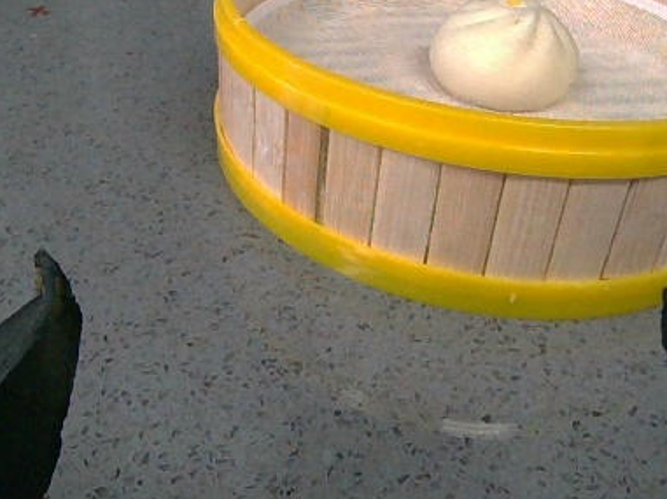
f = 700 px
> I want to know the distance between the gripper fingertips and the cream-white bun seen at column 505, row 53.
188 millimetres
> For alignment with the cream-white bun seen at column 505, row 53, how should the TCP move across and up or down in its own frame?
right 68 millimetres; down 28 millimetres
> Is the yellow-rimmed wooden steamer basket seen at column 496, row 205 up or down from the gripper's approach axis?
down
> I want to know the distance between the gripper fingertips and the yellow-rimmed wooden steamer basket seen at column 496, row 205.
97 millimetres
